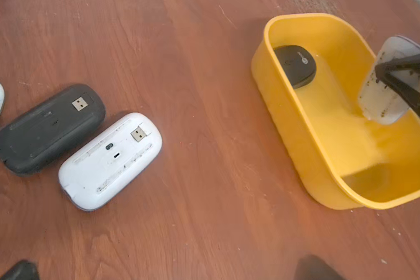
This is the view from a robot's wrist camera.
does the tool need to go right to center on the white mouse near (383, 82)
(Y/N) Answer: Y
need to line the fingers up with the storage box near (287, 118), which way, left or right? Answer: right
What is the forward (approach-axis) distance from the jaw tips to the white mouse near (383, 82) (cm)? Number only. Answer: 24.6
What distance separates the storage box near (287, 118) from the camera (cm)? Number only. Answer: 33.7
